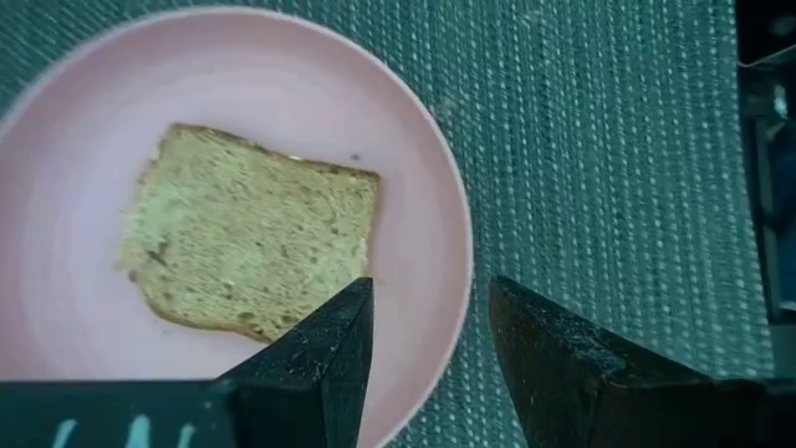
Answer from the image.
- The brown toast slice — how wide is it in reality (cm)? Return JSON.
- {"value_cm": 11.2}
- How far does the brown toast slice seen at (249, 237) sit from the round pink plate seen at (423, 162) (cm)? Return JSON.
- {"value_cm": 8.7}
